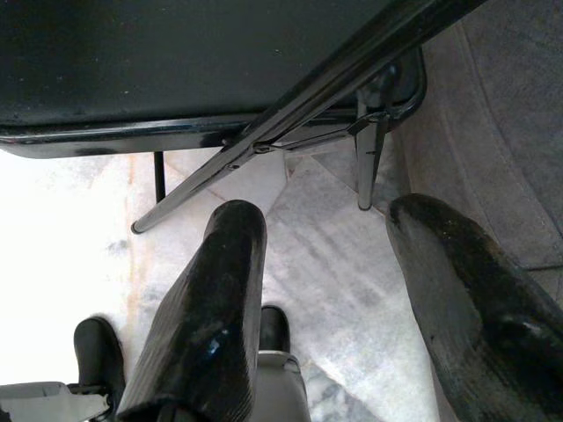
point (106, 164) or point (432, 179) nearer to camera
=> Point (432, 179).
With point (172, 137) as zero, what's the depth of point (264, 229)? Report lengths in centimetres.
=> -20.4cm.
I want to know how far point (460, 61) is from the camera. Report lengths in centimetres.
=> 35.6cm.
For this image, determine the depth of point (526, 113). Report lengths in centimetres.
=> 30.8cm.
